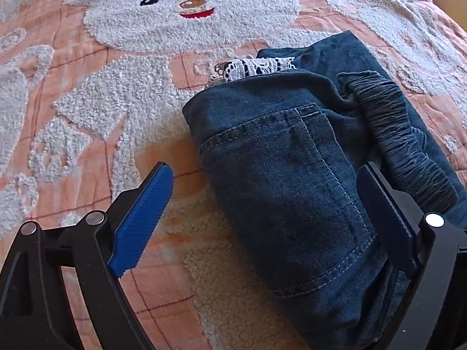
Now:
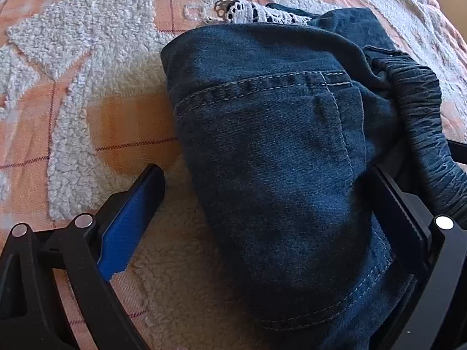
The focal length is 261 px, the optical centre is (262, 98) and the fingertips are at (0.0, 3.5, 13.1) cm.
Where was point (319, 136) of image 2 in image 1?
[297, 154]
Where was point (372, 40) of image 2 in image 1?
[353, 60]
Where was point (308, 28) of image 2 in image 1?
[285, 73]
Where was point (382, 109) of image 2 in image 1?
[349, 126]
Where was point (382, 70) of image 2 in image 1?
[351, 92]
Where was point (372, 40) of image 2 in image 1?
[354, 60]
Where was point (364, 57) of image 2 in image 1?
[334, 85]
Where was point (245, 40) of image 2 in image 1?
[239, 93]
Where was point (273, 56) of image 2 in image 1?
[262, 101]
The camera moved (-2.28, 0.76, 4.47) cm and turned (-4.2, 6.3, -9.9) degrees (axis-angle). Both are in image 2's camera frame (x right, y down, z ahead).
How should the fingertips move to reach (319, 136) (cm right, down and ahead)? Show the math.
In image 1: (297, 154)
Lens distortion: small
Corrected for the turn = (297, 154) rotated by (4.2, -6.3, 9.9) degrees = (260, 137)
Disparity in x = 260 - 319 = -59 px
Pixels from centre = 260 - 262 = -2 px
Depth = (focal length * move right - pixels from centre * move ahead) / disparity = (261 * (-2.28) - (-2) * 4.47) / (-59) = (-595.08 - (-8.94)) / (-59) = -586.14 / (-59) = 9.9 cm
Right of the camera = (x - centre x) * depth / focal length = (319 - 262) * 9.9 / 261 = 2.2 cm
Down from the camera = (y - centre y) * depth / focal length = (136 - 98) * 9.9 / 261 = 1.4 cm
From the fingertips = (right, down, depth) - fingertips = (2.2, 1.4, 9.9) - (0.0, 3.5, 13.1) = (2.2, -2.1, -3.2) cm
Is that point where the fingertips would close? no
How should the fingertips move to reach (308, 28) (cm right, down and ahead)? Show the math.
In image 1: (285, 73)
Lens distortion: small
Corrected for the turn = (285, 73) rotated by (4.2, -6.3, 9.9) degrees = (262, 56)
Disparity in x = 262 - 308 = -46 px
Pixels from centre = 262 - 262 = 0 px
Depth = (focal length * move right - pixels from centre * move ahead) / disparity = (261 * (-2.28) - 0 * 4.47) / (-46) = (-595.08 - 0) / (-46) = -595.08 / (-46) = 12.9 cm
Right of the camera = (x - centre x) * depth / focal length = (308 - 262) * 12.9 / 261 = 2.3 cm
Down from the camera = (y - centre y) * depth / focal length = (28 - 98) * 12.9 / 261 = -3.5 cm
From the fingertips = (right, down, depth) - fingertips = (2.3, -3.5, 12.9) - (0.0, 3.5, 13.1) = (2.3, -7.0, -0.2) cm
Is that point where the fingertips would close? no
